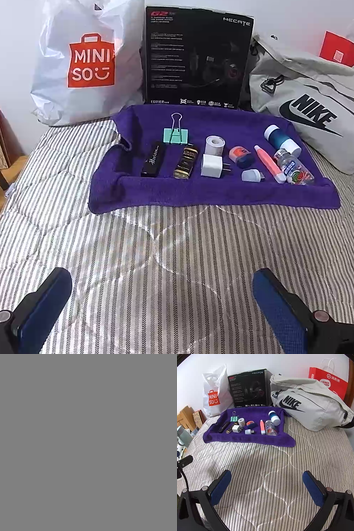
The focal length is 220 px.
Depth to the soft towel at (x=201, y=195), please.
That's 27.8 cm.
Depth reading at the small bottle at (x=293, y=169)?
That's 31.4 cm.
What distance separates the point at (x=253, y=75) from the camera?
The depth is 44.2 cm.
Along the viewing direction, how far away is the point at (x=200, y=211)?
The camera is 28.5 cm from the point at (x=200, y=211).
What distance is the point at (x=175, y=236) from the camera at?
25.6 cm or so.
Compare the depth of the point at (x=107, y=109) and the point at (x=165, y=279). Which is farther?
The point at (x=107, y=109), by depth.
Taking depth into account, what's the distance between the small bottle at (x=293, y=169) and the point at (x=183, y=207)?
About 18.9 cm apart.
